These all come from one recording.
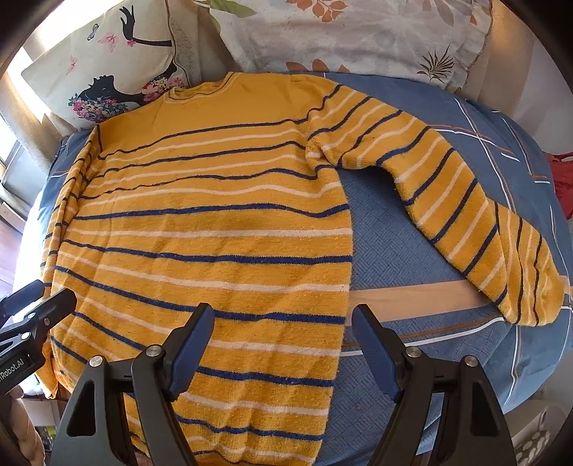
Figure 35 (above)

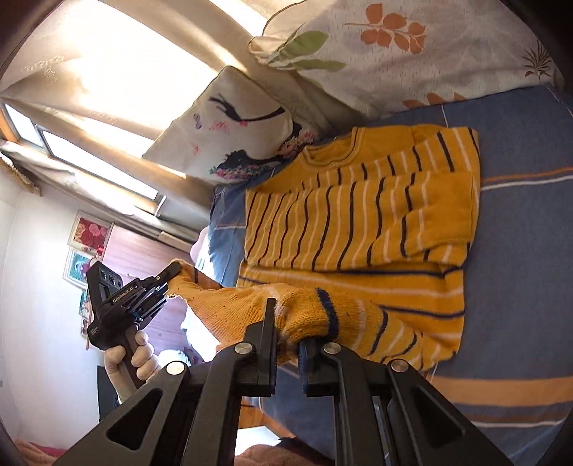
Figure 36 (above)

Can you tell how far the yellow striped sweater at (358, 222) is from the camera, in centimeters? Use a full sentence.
The camera is 25.8 cm from the yellow striped sweater at (358, 222).
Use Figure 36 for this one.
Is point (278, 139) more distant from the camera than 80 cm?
No
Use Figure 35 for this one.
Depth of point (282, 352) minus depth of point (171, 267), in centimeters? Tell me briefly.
Looks like -3.6 cm.
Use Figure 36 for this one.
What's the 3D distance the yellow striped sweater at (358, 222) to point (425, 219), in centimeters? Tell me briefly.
Roughly 8.9 cm in a straight line.
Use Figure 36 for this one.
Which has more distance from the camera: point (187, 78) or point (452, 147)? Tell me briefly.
Point (187, 78) lies farther out.
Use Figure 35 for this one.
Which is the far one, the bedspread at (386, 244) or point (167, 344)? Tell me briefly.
The bedspread at (386, 244) is deeper.
